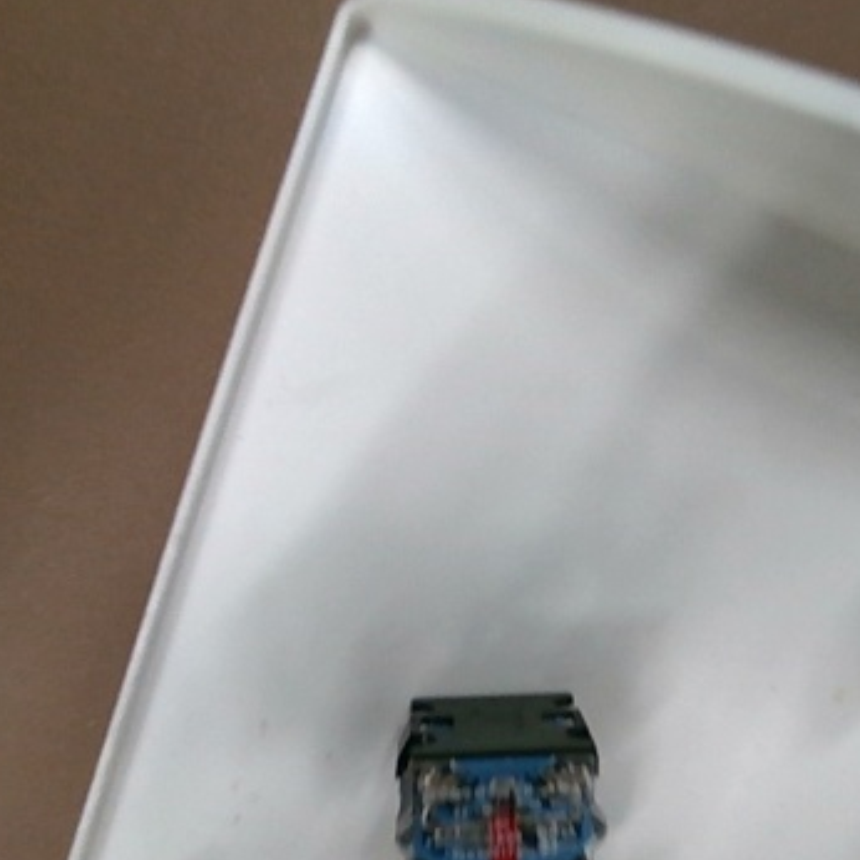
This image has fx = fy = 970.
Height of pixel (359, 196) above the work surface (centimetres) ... 6.2
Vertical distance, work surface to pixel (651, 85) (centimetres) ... 6.0
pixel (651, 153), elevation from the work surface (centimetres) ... 5.0
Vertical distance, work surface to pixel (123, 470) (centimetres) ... 0.0
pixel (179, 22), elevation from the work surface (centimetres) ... 0.0
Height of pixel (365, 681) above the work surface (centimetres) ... 5.7
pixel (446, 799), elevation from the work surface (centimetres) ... 8.4
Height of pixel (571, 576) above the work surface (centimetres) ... 4.8
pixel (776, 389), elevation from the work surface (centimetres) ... 4.3
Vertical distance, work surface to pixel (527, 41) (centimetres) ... 6.6
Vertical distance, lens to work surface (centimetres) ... 24.6
